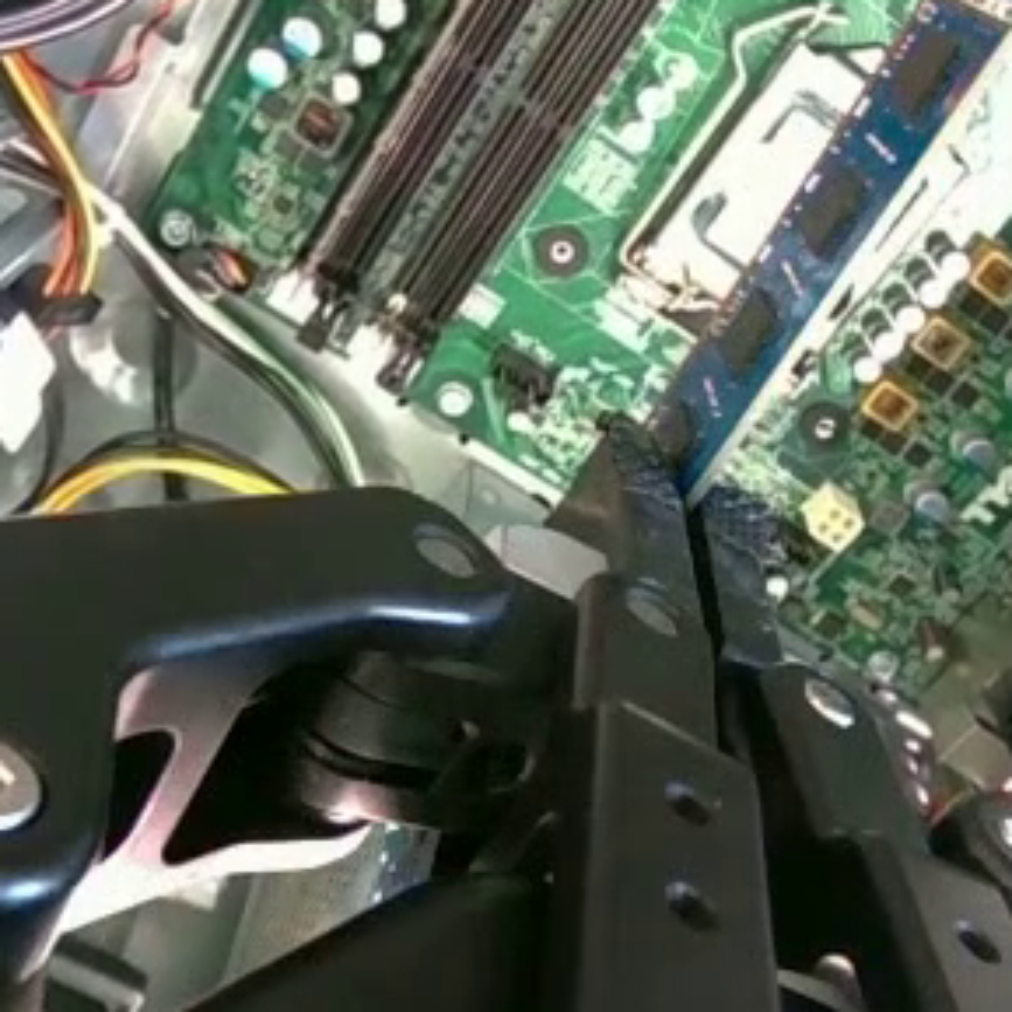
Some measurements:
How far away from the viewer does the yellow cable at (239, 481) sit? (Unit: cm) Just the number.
31.1
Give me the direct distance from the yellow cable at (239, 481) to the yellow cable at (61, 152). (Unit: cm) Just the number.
7.7
